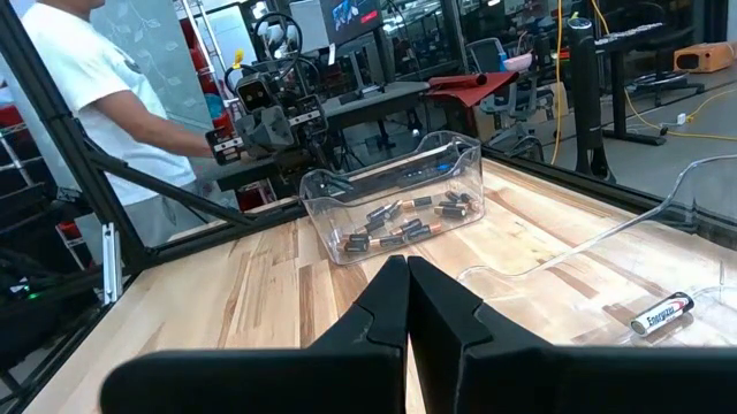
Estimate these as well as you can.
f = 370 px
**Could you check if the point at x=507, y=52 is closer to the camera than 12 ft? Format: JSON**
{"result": true}

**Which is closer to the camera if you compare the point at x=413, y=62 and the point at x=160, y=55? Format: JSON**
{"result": "point at x=160, y=55"}

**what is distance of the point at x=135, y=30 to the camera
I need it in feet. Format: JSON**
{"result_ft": 6.4}

